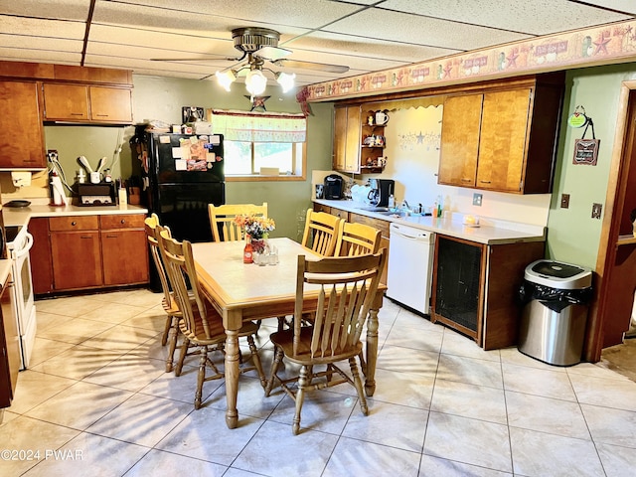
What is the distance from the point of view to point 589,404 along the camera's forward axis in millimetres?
2834

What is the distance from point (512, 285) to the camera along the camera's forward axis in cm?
359

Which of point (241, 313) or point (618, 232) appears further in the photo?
point (618, 232)

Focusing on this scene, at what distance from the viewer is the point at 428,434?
2.49 m

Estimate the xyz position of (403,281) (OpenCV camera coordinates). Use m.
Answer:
(0.80, 0.40, 4.35)

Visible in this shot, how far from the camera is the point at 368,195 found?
5.41 meters

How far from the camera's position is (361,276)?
91.3 inches

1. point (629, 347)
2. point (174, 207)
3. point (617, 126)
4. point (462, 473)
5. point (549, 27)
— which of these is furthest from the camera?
point (174, 207)

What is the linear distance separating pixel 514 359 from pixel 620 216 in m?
1.25

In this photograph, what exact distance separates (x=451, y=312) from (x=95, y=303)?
3285 mm

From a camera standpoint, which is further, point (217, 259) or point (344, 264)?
point (217, 259)

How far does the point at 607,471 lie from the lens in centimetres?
223

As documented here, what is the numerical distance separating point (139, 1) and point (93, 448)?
2.20m

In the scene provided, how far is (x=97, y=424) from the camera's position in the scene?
2521mm

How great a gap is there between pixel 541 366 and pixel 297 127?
3.80 m

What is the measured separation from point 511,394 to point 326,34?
8.28ft

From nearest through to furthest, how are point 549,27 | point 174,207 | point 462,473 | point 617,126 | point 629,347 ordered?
point 462,473 → point 549,27 → point 617,126 → point 629,347 → point 174,207

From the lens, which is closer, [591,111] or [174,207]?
[591,111]

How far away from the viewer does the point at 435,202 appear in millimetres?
4695

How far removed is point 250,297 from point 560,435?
6.01 ft

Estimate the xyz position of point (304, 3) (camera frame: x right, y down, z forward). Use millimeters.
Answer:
(-64, -1125, 2225)

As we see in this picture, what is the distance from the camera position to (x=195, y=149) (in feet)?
15.5

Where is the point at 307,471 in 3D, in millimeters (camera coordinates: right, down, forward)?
(-49, 1099, 2191)
